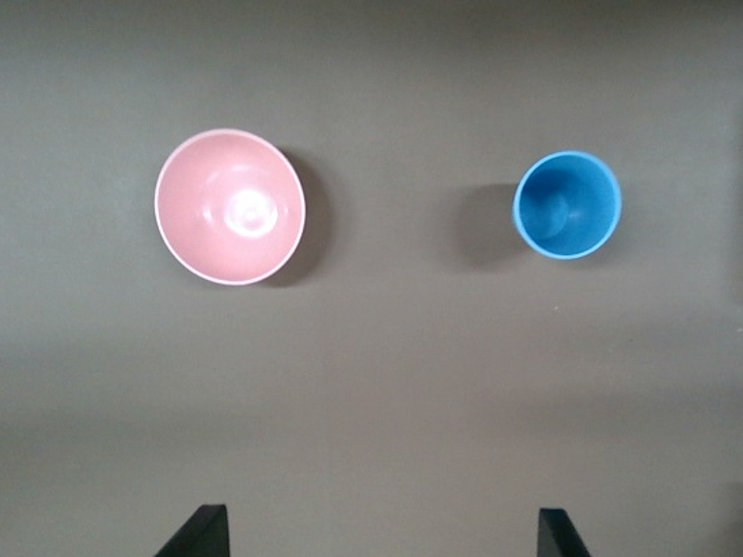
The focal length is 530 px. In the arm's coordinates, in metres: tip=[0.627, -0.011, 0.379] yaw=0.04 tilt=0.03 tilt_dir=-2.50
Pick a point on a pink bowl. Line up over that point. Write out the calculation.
Pink bowl: pixel (227, 196)
Where the gripper would land: (418, 336)
Error right in the picture: about -0.183 m
Error up in the picture: about 0.141 m
Picture right, in the arm's axes = (cos(yaw), sin(yaw)) = (cos(0.04), sin(0.04)) = (0.999, 0.040)
Picture up, in the arm's axes = (-sin(yaw), cos(yaw)) = (-0.040, 0.999)
Move = error right * picture right + error up * picture up = -0.183 * (0.999, 0.040) + 0.141 * (-0.040, 0.999) = (-0.188, 0.134) m
New position = tip + move = (0.627, -0.011) + (-0.188, 0.134) = (0.439, 0.123) m
Distance to move = sqrt((-0.188)^2 + 0.134^2) = 0.231 m
Already lined up (within 0.02 m)? 0.231 >= 0.02, so no
